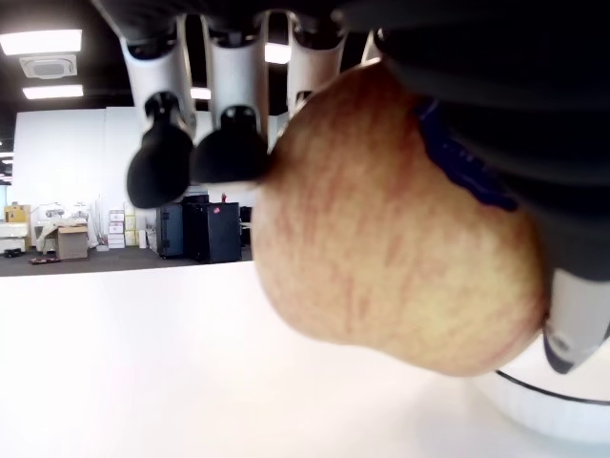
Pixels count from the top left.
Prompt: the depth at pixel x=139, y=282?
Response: It's 19 in away.

